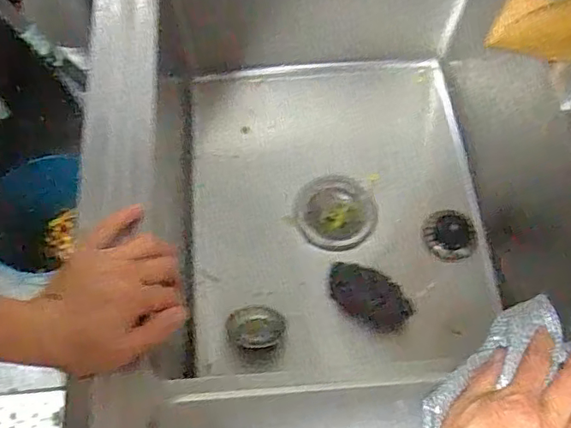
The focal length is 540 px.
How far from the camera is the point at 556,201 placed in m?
0.793

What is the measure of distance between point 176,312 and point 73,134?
0.751 meters

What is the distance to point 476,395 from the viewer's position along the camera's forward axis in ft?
1.304

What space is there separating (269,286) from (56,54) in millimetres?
560

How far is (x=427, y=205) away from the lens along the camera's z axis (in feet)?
2.655

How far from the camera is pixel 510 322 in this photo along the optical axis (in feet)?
1.428

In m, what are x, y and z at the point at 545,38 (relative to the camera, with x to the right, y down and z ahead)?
(0.267, -0.179, 0.552)

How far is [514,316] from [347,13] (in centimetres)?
52.7

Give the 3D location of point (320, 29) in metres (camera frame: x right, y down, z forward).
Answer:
(0.053, -0.280, 0.816)

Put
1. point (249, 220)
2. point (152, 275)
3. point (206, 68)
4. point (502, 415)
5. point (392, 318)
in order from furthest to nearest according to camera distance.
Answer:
point (206, 68), point (249, 220), point (392, 318), point (152, 275), point (502, 415)

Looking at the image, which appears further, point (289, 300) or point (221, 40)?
point (221, 40)

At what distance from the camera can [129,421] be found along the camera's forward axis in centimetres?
41.4

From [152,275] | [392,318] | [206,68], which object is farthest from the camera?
[206,68]

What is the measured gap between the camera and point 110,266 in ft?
1.414

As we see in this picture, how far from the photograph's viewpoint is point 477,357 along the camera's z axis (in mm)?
429

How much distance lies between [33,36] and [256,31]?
37.9cm

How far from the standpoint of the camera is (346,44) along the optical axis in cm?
84.3

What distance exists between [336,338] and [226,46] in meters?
0.456

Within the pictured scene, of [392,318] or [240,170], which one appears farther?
[240,170]

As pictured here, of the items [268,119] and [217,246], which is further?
[268,119]

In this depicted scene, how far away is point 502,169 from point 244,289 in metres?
0.456

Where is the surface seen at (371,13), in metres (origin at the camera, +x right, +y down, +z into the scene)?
(0.126, -0.296, 0.794)

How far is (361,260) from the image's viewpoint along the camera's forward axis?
72.2cm
